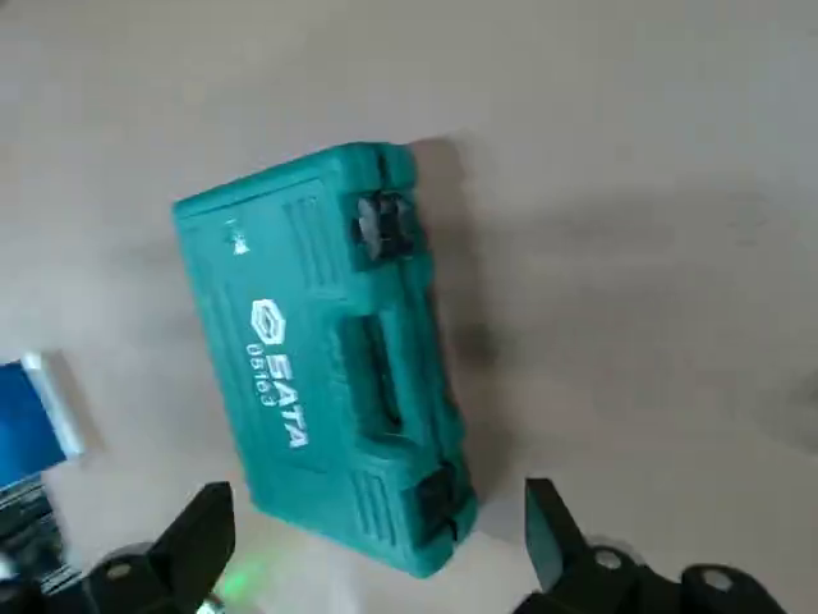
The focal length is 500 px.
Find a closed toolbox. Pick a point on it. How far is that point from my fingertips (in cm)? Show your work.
Where the fingertips would meet: at (383, 482), depth ≈ 15.6 cm
Closed toolbox: at (294, 346), depth ≈ 42.0 cm
Ahead = object depth - fingertip depth = 42.0 - 15.6 = 26.4 cm
Right of the fingertips ≈ -9.0 cm
Down from the fingertips ≈ -2.4 cm
Straight-line distance = √(ahead² + right² + down²) = √(26.4² + (-9.0)² + (-2.4)²) = 28.0 cm
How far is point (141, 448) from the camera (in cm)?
85.7
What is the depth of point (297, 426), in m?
0.45
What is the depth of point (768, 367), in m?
0.30
